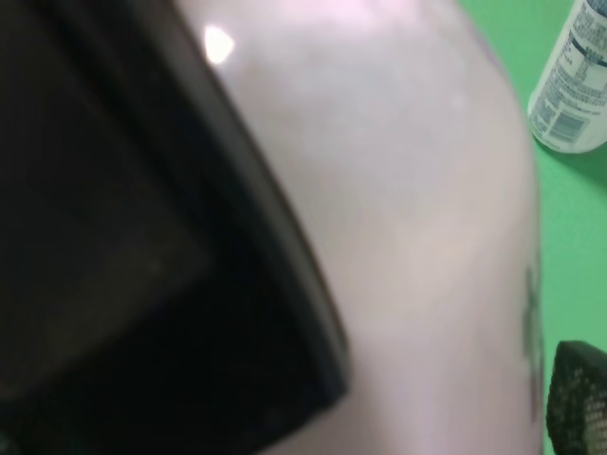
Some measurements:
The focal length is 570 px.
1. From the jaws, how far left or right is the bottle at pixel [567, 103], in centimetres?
12.9 centimetres to the right
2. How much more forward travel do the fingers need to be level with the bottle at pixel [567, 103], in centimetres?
19.1 centimetres
